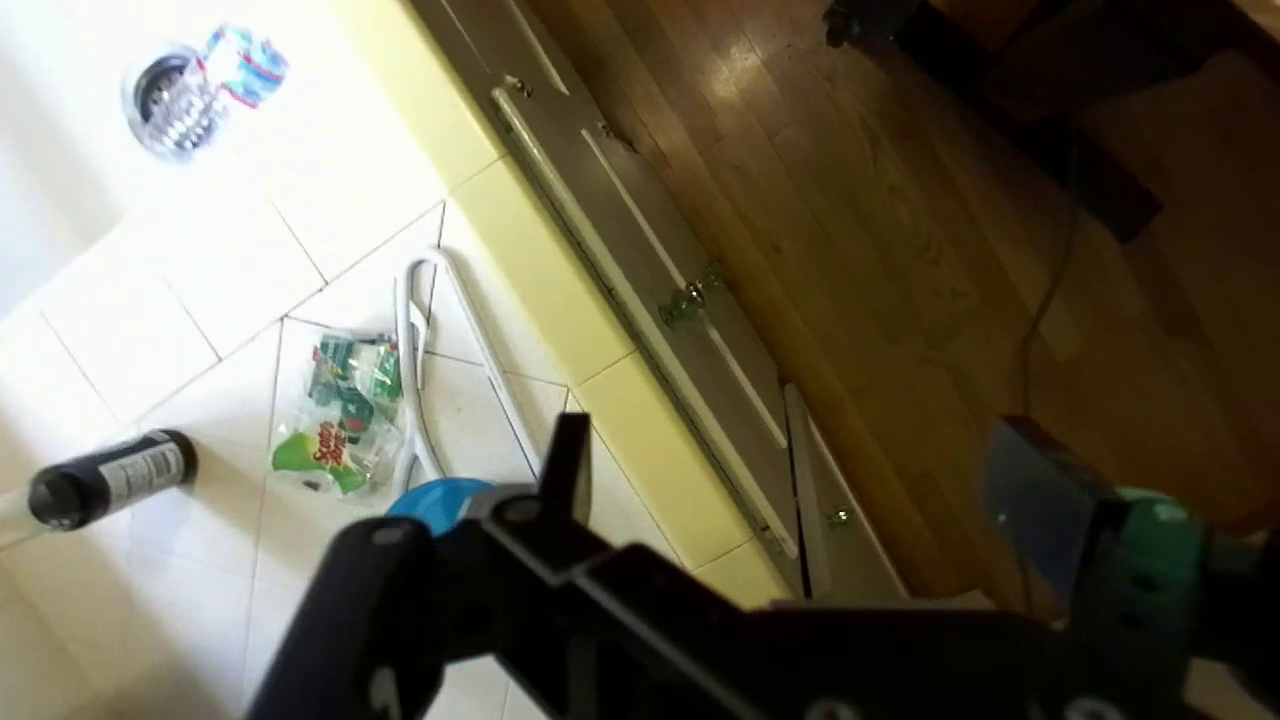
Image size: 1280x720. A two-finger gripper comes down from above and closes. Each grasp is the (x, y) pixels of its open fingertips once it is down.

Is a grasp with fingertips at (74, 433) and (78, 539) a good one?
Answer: Yes

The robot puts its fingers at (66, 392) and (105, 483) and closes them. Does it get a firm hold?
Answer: No

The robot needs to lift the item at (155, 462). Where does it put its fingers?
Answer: [[68, 443], [110, 532]]

